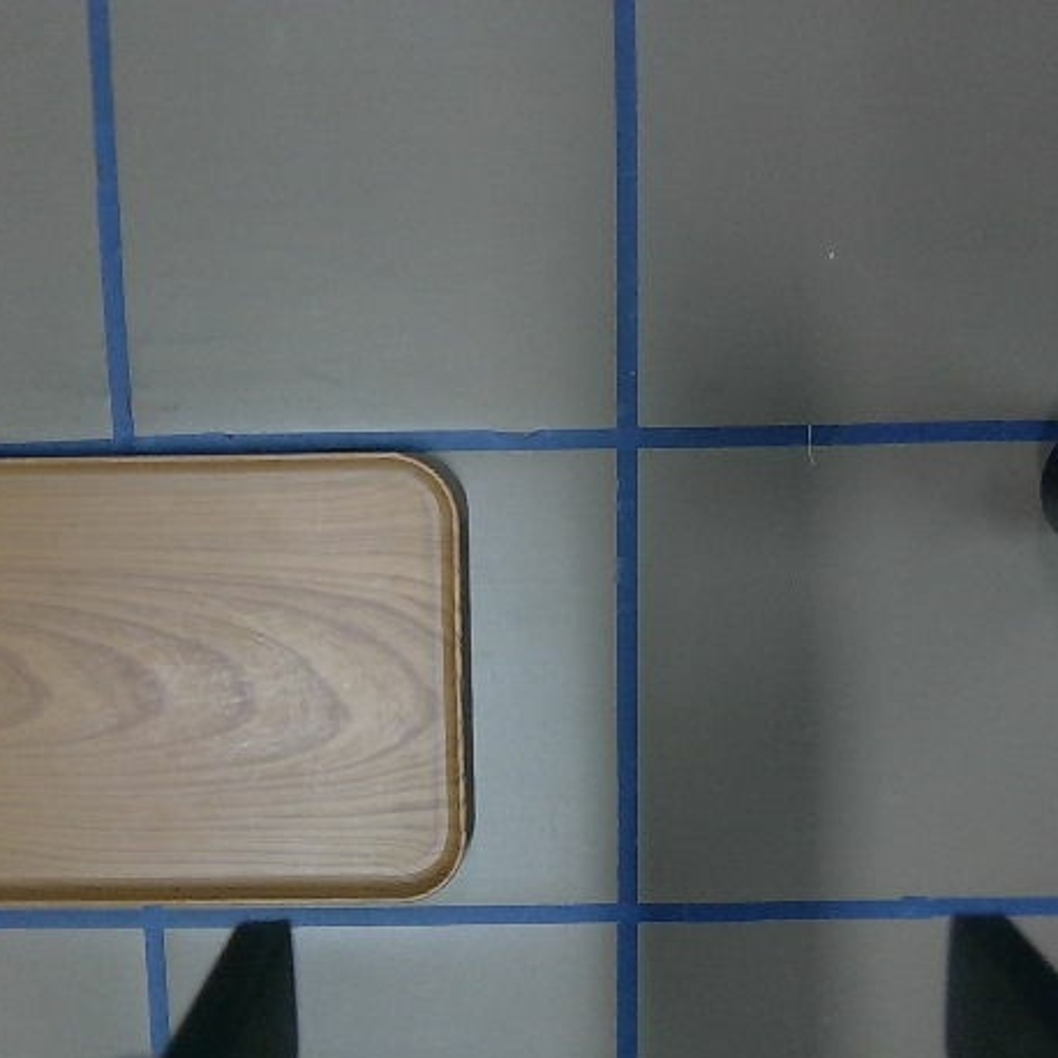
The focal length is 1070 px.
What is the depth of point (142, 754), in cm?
53.3
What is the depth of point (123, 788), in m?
0.535
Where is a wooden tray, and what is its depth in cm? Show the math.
Location: (132, 680)
Opposite edges: (140, 460), (146, 899)
Span in the image = √((146 − 140)² + (899 − 460)²) = 439 px
Real span ≈ 22.2 cm
Distance from the camera = focal length × real span ÷ span in the image = 1070 × 22.2 ÷ 439 = 54.1 cm
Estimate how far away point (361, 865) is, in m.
0.539
